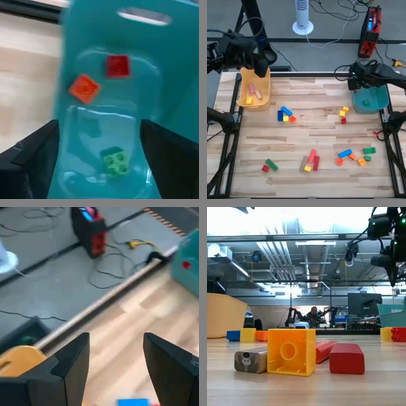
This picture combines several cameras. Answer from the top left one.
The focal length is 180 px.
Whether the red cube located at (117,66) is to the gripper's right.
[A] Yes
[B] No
[A] Yes
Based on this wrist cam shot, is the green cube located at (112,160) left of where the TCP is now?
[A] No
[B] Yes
[A] No
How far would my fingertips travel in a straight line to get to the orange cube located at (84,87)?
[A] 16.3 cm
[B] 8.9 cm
[A] 16.3 cm
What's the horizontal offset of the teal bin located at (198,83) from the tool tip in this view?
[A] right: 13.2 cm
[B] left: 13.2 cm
[A] right: 13.2 cm
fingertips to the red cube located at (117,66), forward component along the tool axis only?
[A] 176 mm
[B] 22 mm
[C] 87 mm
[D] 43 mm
[A] 176 mm
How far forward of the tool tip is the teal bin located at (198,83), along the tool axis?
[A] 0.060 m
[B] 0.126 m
[B] 0.126 m
